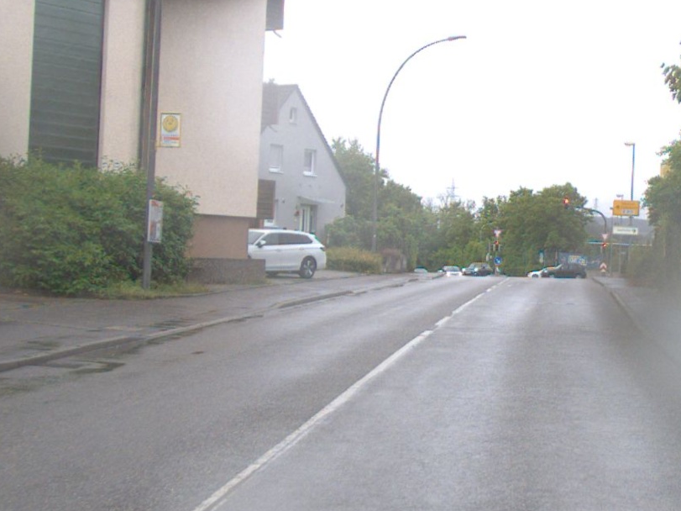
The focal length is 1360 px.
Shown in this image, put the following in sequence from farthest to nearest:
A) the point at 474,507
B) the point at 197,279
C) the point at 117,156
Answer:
the point at 117,156
the point at 197,279
the point at 474,507

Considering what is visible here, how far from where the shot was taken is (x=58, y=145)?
33.6 m

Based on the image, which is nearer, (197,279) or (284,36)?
(197,279)

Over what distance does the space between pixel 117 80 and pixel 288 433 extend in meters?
24.8

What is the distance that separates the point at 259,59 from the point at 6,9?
9.10m

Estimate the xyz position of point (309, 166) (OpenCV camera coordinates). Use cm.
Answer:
(-159, -445, 7205)

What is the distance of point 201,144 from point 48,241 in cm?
1101

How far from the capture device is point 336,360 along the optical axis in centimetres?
1707

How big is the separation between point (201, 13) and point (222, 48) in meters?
1.08

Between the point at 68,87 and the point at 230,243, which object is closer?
the point at 68,87

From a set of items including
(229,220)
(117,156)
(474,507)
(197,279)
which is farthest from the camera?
(229,220)

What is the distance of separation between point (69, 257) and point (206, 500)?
2041 centimetres

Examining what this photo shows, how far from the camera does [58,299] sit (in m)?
26.9

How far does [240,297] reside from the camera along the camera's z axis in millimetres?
30532

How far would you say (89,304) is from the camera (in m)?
26.3

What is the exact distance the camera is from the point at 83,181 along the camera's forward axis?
3042 cm

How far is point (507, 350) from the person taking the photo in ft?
62.2

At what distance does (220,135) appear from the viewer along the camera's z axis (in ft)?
127

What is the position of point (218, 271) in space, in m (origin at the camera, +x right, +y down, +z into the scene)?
(-3.17, 0.37, 36.62)

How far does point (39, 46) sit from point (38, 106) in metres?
1.34

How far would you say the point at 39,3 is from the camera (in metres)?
32.8

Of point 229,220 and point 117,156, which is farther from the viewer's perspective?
point 229,220

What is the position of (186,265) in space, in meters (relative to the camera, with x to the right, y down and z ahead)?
(-3.52, 0.20, 32.34)
